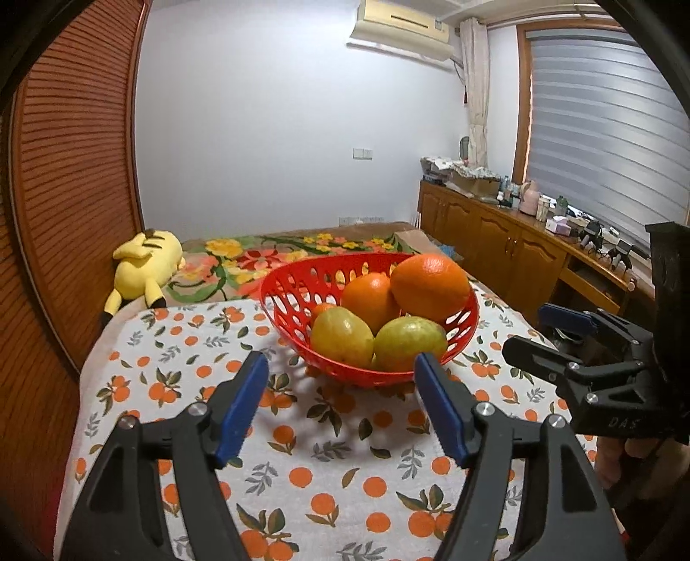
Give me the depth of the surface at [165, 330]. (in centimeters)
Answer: 33.9 centimeters
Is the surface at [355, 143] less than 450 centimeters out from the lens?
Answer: yep
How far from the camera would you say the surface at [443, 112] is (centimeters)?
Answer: 197.5 centimeters
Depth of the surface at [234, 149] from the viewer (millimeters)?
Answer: 1721 millimeters
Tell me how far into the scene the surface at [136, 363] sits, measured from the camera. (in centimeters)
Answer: 27.3 centimeters
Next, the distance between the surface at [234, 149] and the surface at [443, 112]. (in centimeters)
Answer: 189.4 centimeters
